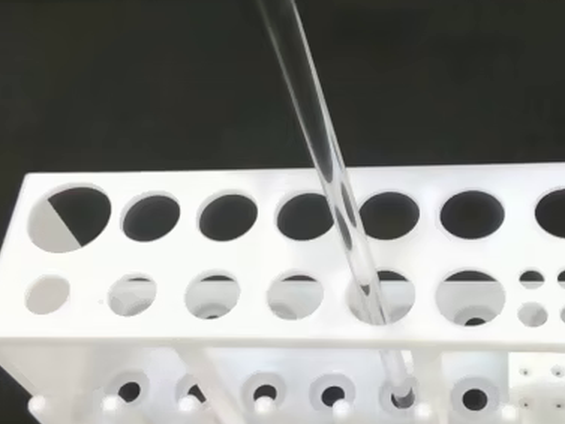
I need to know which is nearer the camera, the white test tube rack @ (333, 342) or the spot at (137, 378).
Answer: The white test tube rack @ (333, 342)
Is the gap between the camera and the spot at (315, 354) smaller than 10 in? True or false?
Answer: False
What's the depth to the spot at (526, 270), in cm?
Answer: 28.9 cm
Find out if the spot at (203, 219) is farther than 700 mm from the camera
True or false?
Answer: False
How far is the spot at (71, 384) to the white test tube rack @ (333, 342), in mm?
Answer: 133 mm
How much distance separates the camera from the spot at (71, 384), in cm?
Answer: 36.9 cm
